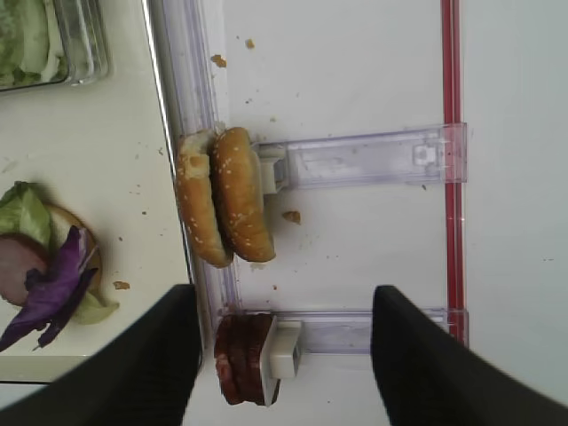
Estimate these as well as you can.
the torn bun at (235, 177) L-R distance from jaws	3 cm left
the red strip L-R distance from jaws	12 cm right
jaw tips to the red strip forward along the gripper's pointing direction	16 cm
range to the torn bun at (235, 177)	23 cm
